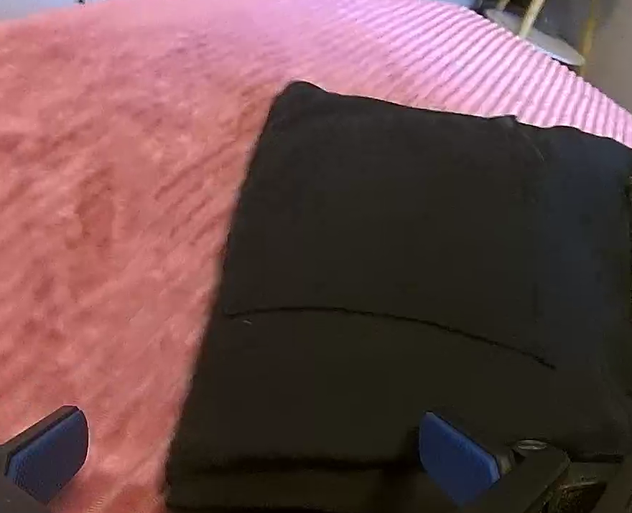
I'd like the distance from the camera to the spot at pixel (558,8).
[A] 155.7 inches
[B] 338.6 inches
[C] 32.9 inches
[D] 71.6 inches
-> D
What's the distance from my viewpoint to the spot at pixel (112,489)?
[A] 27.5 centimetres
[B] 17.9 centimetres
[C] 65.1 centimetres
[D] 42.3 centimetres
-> B
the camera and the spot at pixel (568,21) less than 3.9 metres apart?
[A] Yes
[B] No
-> A
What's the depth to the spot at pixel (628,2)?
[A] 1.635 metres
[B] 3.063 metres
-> A
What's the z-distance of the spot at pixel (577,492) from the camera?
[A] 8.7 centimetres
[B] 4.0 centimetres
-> A
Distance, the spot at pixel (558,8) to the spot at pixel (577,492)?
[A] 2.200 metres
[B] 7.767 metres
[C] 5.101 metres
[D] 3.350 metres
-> A
